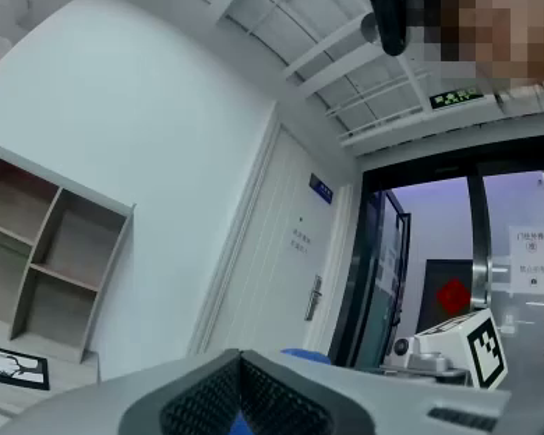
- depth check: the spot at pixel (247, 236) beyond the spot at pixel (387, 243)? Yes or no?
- No
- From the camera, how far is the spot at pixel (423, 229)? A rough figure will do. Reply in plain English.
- Looking through the camera, the spot at pixel (423, 229) is about 2.6 m away.
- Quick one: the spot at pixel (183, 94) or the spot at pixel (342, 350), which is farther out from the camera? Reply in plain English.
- Between the spot at pixel (183, 94) and the spot at pixel (342, 350), the one that lies farther from the camera is the spot at pixel (342, 350).
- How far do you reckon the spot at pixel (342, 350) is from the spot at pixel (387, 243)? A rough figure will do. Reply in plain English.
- In the real scene, the spot at pixel (342, 350) and the spot at pixel (387, 243) are separated by 1.1 m, point to point.
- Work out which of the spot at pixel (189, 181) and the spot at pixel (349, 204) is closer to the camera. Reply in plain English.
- Between the spot at pixel (189, 181) and the spot at pixel (349, 204), the lens is nearest to the spot at pixel (189, 181).
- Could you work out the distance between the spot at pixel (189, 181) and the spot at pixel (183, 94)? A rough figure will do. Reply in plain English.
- From the spot at pixel (189, 181) to the spot at pixel (183, 94) it is 0.5 m.
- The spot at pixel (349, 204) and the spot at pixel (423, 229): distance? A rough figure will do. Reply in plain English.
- The Euclidean distance from the spot at pixel (349, 204) to the spot at pixel (423, 229) measures 1.6 m.
